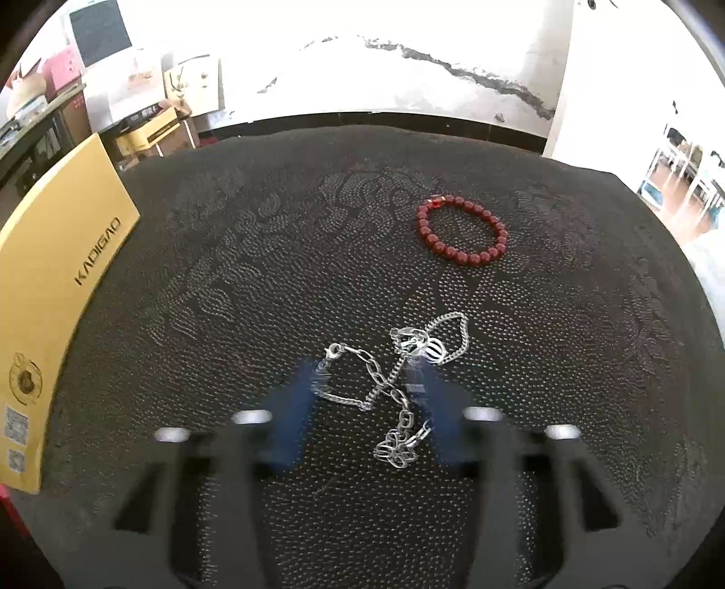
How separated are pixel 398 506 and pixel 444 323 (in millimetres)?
92

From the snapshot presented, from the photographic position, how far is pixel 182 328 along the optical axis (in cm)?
14.1

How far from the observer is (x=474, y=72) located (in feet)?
3.095

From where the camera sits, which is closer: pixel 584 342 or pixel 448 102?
pixel 584 342

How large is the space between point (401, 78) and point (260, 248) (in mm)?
1356

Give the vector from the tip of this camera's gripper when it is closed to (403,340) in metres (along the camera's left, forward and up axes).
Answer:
(-0.020, 0.004, 0.011)

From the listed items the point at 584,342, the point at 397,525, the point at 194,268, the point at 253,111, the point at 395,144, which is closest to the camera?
the point at 397,525

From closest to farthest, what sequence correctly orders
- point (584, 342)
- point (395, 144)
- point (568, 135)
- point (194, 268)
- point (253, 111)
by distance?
point (584, 342) → point (194, 268) → point (395, 144) → point (568, 135) → point (253, 111)

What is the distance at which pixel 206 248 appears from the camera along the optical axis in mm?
179

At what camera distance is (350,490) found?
9.5 centimetres

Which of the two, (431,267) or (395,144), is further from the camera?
(395,144)

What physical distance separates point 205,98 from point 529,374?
165.6 cm

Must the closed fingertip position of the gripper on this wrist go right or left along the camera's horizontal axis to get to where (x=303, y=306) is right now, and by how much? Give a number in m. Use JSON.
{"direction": "left", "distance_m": 0.032}

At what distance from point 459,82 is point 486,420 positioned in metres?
1.484

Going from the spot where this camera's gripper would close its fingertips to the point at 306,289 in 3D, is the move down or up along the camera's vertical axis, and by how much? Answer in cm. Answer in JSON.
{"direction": "up", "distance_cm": 3.7}

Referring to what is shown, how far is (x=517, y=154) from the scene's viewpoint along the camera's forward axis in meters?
0.256

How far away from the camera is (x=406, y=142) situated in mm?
261

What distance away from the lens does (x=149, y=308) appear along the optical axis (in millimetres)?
150

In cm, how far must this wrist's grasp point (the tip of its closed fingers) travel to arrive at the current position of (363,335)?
1.6

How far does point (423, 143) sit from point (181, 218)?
0.824 feet

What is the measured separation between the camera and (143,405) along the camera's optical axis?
112 mm

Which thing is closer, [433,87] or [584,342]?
[584,342]

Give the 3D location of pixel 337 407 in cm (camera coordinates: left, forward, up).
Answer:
(1.2, 11.6, -5.1)

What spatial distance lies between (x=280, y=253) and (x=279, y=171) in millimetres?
110

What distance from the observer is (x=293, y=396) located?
91 millimetres

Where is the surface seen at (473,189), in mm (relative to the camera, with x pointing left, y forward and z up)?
(-92, 208, 87)

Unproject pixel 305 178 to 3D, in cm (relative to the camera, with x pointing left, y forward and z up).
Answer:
(5.0, 22.2, 10.0)
